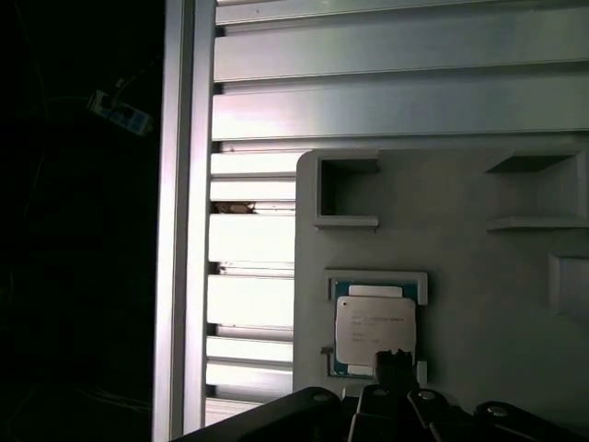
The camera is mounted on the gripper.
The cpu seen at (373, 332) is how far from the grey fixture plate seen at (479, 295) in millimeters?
Approximately 62 mm.
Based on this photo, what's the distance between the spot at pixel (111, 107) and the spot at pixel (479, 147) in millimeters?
Approximately 1338 mm.
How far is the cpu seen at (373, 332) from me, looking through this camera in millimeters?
Approximately 197 mm.
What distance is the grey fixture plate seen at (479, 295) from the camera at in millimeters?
Approximately 199 mm.
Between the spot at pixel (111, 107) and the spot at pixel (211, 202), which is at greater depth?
The spot at pixel (111, 107).
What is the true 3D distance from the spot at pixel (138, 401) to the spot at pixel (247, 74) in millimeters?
Approximately 1278 mm.
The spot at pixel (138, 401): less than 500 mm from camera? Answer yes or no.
No.
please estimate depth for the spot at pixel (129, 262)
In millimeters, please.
Approximately 1222 mm.
